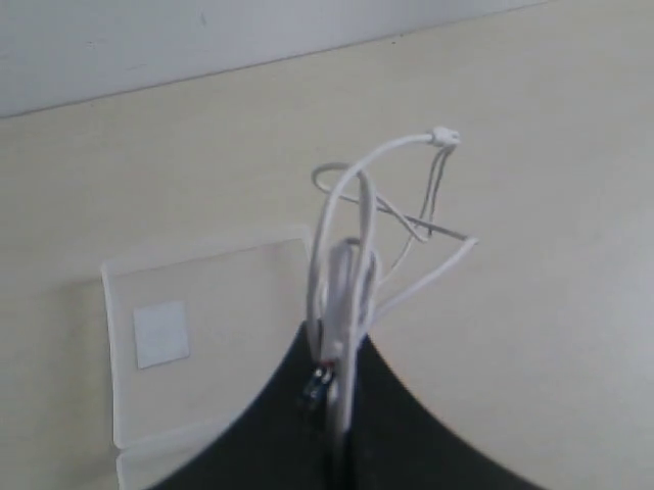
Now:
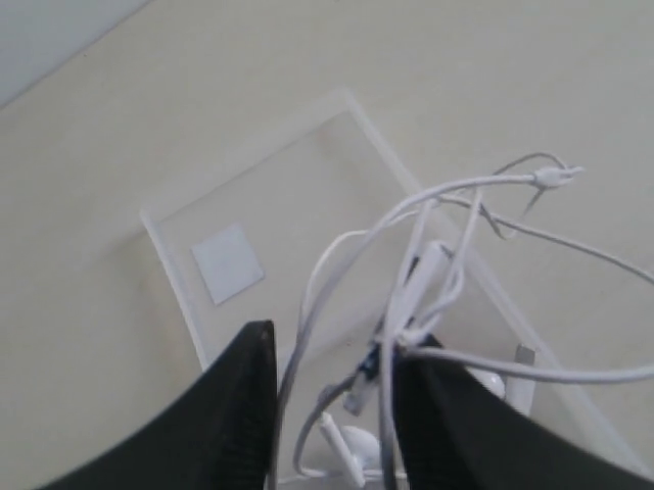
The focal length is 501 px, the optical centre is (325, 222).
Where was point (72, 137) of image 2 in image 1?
[57, 173]
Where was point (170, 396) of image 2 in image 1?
[71, 439]
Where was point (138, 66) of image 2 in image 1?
[139, 135]
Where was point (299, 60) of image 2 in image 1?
[276, 184]
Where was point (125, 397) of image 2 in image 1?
[28, 428]
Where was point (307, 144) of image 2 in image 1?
[260, 255]
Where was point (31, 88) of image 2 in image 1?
[33, 115]
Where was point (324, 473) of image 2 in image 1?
out of view
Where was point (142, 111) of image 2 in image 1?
[130, 175]
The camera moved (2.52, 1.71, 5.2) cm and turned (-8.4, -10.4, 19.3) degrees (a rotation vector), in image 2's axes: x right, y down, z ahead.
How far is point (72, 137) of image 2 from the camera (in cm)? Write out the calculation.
Match in image 1: (57, 173)
Lens distortion: small
With the camera's turn undone = (57, 173) rotated by (8.4, 10.4, -19.3) degrees = (148, 177)
Parallax in x = 148 − 72 = 76 px
Pixels from centre = 148 − 325 = -177 px
Depth = (focal length × move right − pixels from centre × move ahead) ÷ parallax = (501 × 2.52 − (-177) × 5.2) ÷ 76 = (1262.52 − (-920.4)) ÷ 76 = 2182.92 ÷ 76 = 28.7 cm
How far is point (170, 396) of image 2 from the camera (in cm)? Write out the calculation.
Match in image 1: (71, 439)
Lens distortion: small
With the camera's turn undone = (71, 439) rotated by (8.4, 10.4, -19.3) degrees = (249, 396)
Parallax in x = 249 − 170 = 79 px
Pixels from centre = 249 − 325 = -76 px
Depth = (focal length × move right − pixels from centre × move ahead) ÷ parallax = (501 × 2.52 − (-76) × 5.2) ÷ 79 = (1262.52 − (-395.2)) ÷ 79 = 1657.72 ÷ 79 = 21.0 cm
